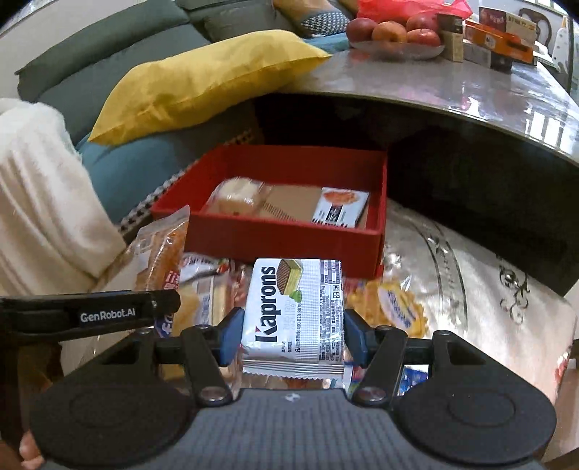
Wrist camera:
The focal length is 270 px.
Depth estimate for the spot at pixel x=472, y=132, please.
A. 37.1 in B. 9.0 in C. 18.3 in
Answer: B
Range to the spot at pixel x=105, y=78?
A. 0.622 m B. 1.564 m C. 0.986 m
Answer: A
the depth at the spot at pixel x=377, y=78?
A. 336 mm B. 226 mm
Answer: A
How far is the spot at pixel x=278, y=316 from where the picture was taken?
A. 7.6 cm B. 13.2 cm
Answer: B
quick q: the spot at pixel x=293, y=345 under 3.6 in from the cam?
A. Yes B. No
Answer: B
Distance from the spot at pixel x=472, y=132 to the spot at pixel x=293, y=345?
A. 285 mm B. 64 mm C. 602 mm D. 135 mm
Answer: A
